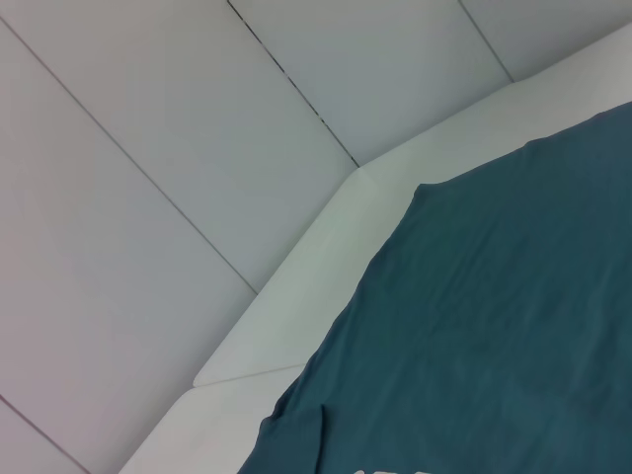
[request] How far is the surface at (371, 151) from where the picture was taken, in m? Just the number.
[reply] 1.259
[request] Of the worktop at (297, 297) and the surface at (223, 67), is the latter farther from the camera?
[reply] yep
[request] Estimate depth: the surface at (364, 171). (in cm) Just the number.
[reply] 124.7
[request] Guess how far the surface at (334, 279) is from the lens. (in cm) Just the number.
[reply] 86.2
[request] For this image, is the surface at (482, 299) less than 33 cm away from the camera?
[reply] nope
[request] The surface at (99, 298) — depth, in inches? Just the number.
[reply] 36.8
